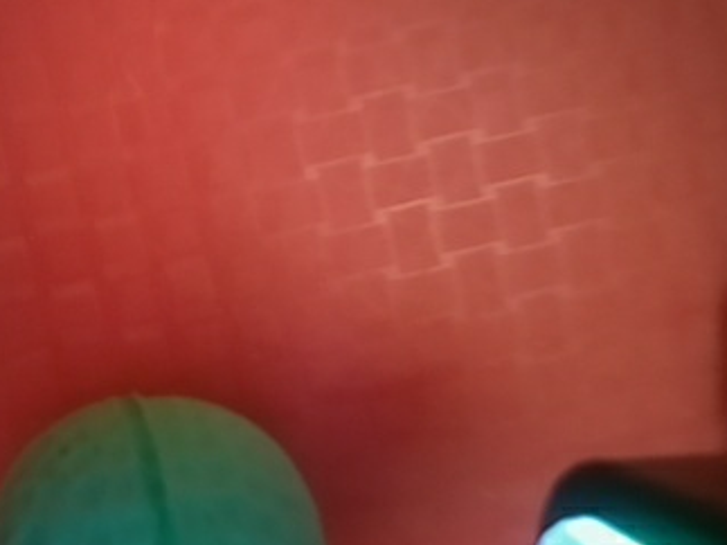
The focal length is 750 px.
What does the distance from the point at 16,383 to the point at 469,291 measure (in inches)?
2.51

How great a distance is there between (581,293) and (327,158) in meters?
0.041

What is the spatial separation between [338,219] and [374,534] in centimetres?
4.5

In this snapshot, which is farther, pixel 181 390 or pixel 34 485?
pixel 181 390

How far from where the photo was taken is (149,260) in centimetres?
9.8

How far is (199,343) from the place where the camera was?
100 mm

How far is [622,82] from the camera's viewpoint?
11.0 centimetres

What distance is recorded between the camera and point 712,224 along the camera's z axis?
11.2 centimetres

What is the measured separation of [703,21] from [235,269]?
7.6cm

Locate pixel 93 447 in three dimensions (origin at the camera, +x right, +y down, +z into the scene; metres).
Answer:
(-0.029, 0.019, 0.077)

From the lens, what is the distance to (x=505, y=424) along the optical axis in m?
0.108

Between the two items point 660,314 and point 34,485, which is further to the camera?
point 660,314

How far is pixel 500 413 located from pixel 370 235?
3.1 cm

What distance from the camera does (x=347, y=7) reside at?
0.102 meters

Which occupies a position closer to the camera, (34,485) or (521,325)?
(34,485)

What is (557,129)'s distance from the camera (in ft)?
0.354

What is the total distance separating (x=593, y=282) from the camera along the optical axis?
4.31 inches

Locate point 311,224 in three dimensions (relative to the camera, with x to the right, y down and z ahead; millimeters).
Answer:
(-7, -7, 102)

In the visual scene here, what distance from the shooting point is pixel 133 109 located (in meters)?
0.098

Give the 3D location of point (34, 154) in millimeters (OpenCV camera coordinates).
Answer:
(-44, -16, 95)
